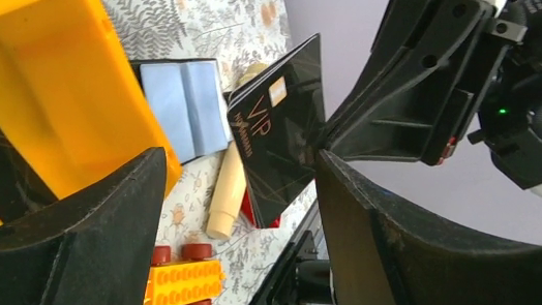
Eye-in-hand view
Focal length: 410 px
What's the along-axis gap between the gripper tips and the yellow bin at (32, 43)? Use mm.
101 mm

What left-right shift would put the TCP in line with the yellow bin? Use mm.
125 mm left

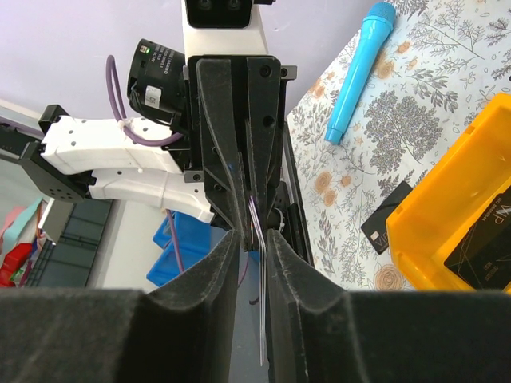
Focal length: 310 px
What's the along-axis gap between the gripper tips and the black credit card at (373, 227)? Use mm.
153 mm

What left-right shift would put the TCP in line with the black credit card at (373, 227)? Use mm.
156 mm right

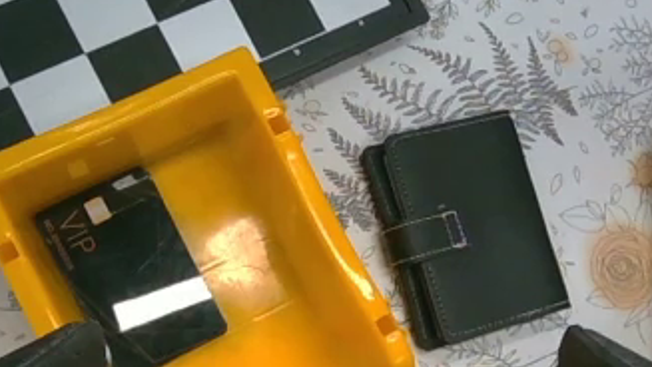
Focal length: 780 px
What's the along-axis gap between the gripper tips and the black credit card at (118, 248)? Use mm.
145 mm

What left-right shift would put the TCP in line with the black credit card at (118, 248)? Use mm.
99 mm left

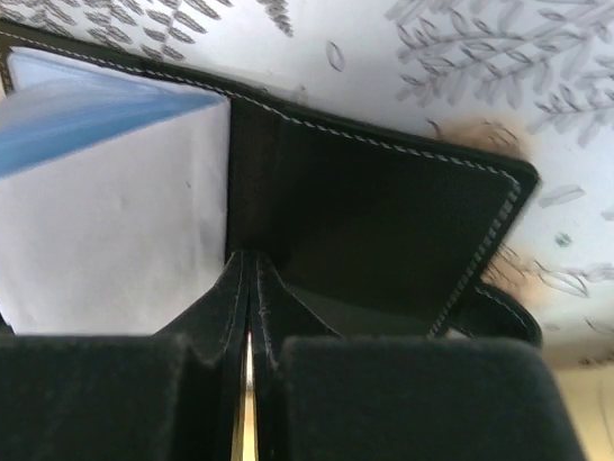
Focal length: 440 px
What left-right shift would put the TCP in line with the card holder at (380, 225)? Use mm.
35 mm right

